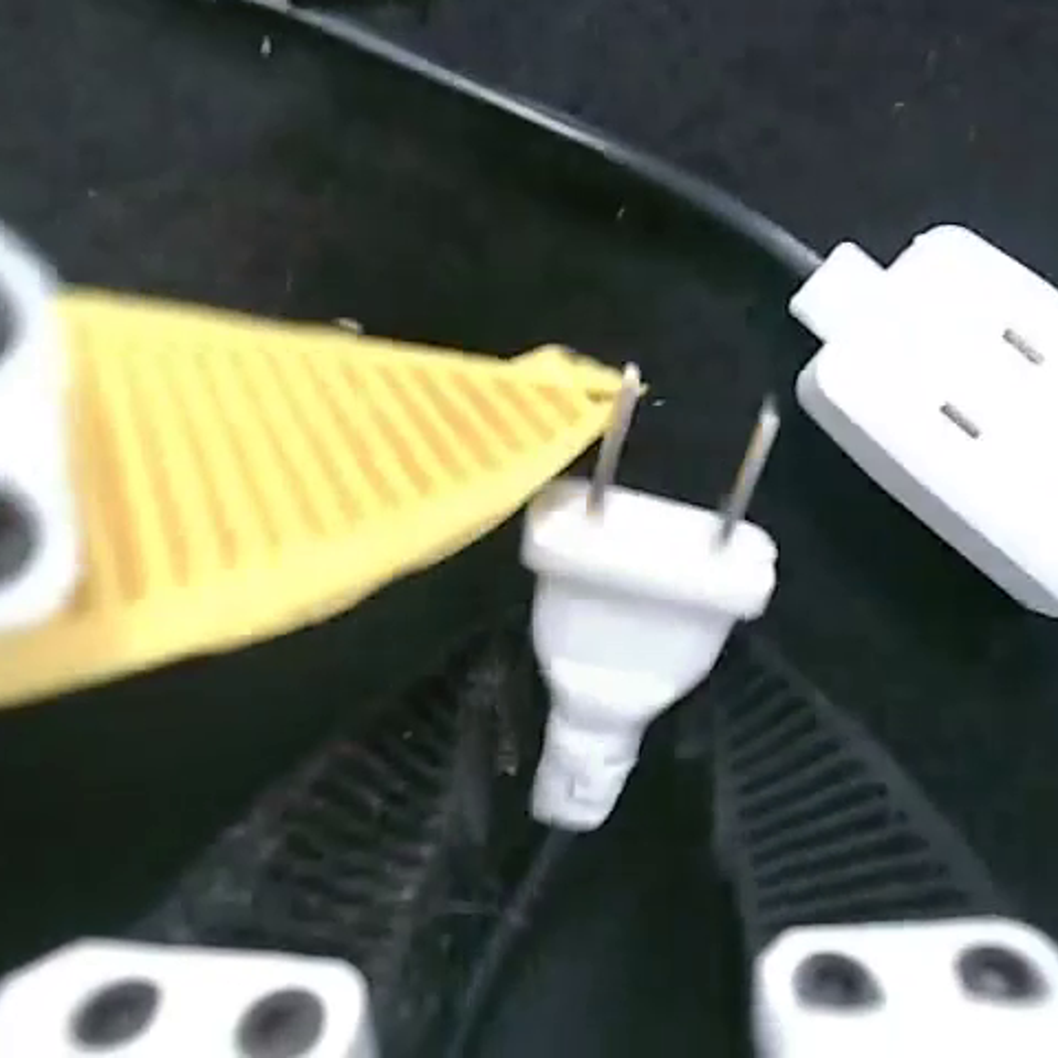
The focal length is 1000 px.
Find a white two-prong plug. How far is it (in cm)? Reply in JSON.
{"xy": [640, 591], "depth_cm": 10.3}
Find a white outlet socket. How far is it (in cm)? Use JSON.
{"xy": [1019, 426], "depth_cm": 12.6}
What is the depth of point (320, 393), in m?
0.074
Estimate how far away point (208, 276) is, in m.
0.138
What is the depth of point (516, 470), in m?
0.089
